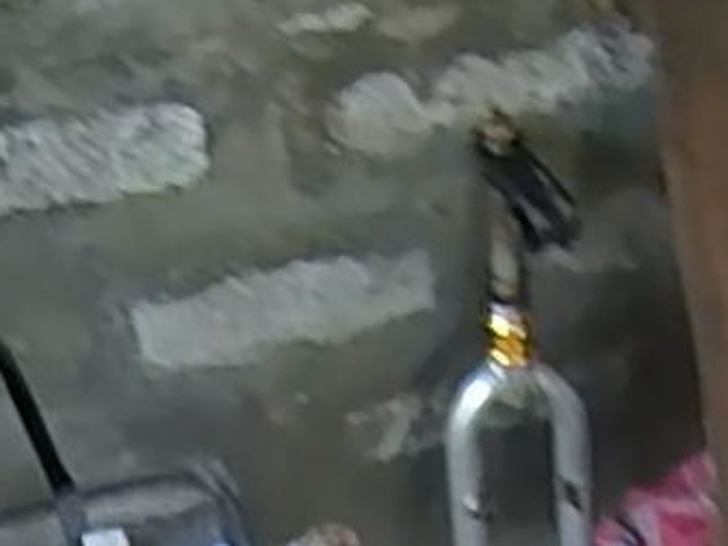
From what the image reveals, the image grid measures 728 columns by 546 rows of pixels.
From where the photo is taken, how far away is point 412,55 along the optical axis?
1143 millimetres

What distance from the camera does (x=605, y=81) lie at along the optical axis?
48.30 inches

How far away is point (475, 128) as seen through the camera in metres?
1.208

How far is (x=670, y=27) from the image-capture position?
43.23 inches

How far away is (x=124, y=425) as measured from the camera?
4.322 ft

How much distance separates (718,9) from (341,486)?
0.626 m

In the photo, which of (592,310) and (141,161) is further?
(592,310)

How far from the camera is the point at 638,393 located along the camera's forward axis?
1535 mm

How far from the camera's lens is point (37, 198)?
3.731 feet

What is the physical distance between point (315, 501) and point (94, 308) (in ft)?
1.210

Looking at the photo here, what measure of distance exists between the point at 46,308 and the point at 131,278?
74mm

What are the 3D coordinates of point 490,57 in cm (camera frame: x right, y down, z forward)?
(10.0, -16.9, 116.5)

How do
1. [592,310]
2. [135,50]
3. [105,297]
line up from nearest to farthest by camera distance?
[135,50], [105,297], [592,310]

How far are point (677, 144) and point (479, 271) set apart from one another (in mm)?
267

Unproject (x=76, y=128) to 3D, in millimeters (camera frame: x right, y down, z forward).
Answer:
(-212, -106, 1108)

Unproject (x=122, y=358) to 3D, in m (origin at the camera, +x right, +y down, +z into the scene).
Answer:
(-0.206, 0.074, 1.261)

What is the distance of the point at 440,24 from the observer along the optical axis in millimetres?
1130

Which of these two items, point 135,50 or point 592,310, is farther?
point 592,310

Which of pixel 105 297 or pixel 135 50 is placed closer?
pixel 135 50

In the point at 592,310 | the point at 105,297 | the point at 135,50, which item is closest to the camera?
the point at 135,50

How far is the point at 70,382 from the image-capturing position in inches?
50.30

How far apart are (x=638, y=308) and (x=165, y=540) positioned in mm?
888

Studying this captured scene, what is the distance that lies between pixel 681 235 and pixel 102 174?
45.0 centimetres
